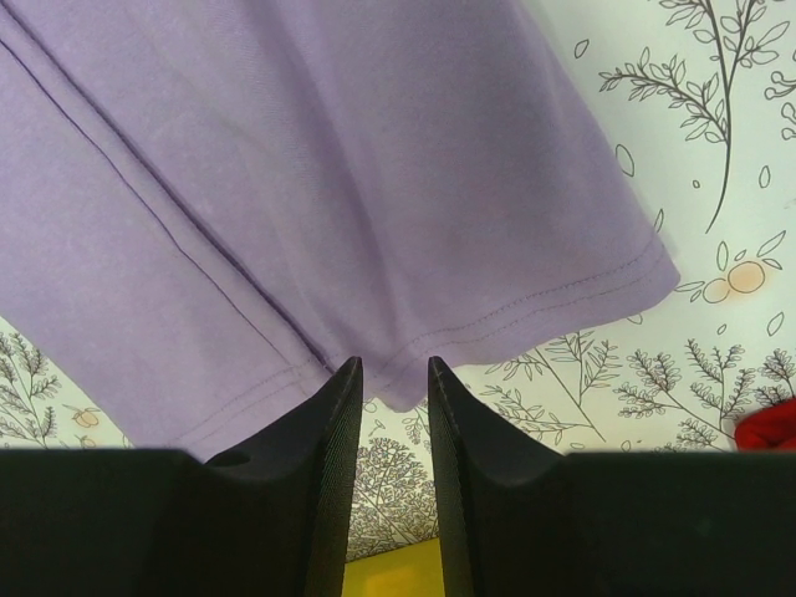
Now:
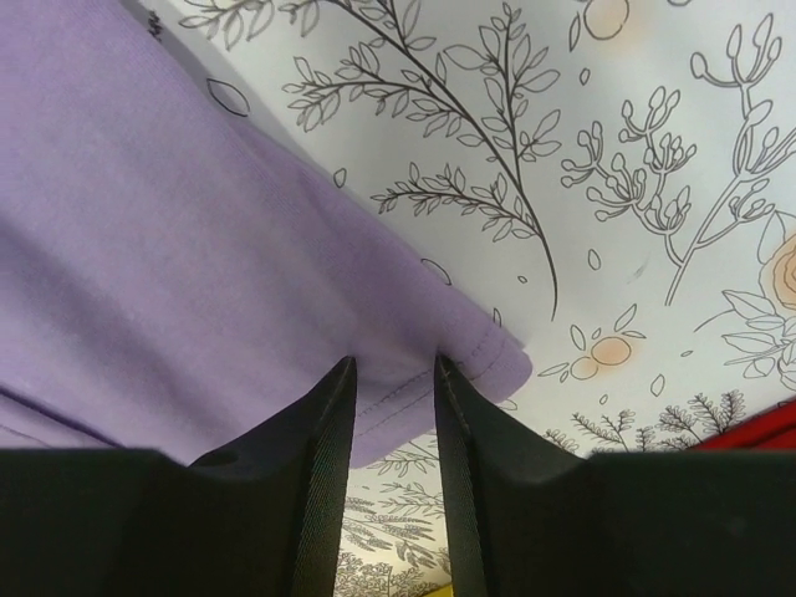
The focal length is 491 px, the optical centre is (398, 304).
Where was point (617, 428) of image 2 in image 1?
[723, 364]
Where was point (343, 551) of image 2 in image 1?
[414, 460]
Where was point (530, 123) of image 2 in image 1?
[760, 30]
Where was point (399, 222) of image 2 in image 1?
[614, 103]
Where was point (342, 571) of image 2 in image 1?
[402, 484]
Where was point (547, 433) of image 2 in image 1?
[657, 359]
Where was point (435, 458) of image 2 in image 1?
[546, 364]
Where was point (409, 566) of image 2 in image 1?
hidden
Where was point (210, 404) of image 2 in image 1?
[366, 259]
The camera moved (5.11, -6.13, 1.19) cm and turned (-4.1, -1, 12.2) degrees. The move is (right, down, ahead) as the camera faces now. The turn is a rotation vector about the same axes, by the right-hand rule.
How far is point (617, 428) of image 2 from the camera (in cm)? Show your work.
In image 1: (723, 364)
Lens distortion: small
Corrected for the turn = (723, 364) rotated by (4.1, 1, -12.2) degrees = (737, 258)
Disparity in y = 258 − 428 = -170 px
Pixels from centre = 258 − 304 = -46 px
Depth = (focal length × move down − pixels from centre × move ahead) / disparity = (491 × (-6.13) − (-46) × 1.19) / (-170) = (-3009.83 − (-54.74)) / (-170) = -2955.09 / (-170) = 17.4 cm
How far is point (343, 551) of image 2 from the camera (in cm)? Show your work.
In image 1: (414, 460)
Lens distortion: small
Corrected for the turn = (414, 460) rotated by (4.1, 1, -12.2) degrees = (450, 415)
Disparity in y = 415 − 551 = -136 px
Pixels from centre = 415 − 304 = 111 px
Depth = (focal length × move down − pixels from centre × move ahead) / disparity = (491 × (-6.13) − 111 × 1.19) / (-136) = (-3009.83 − 132.09) / (-136) = -3141.92 / (-136) = 23.1 cm
